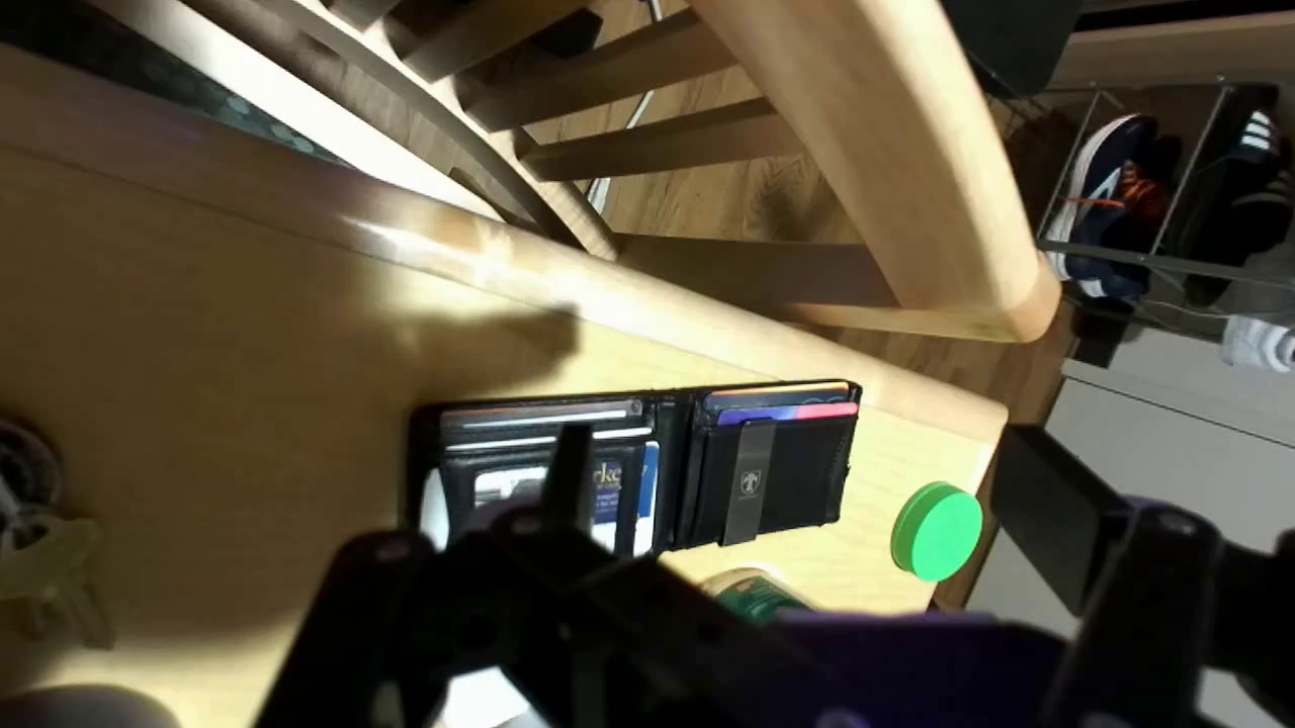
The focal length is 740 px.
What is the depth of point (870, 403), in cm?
41.1
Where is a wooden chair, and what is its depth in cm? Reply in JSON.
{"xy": [890, 152], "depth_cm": 26.0}
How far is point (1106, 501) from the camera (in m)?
0.127
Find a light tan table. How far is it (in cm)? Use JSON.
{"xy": [911, 430], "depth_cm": 43.4}
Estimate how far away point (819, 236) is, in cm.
144.5
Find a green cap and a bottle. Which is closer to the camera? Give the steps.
Green cap: at (936, 531), depth ≈ 45.1 cm
Bottle: at (759, 600), depth ≈ 38.1 cm
Compare the depths: 38.1 < 45.1
Answer: bottle
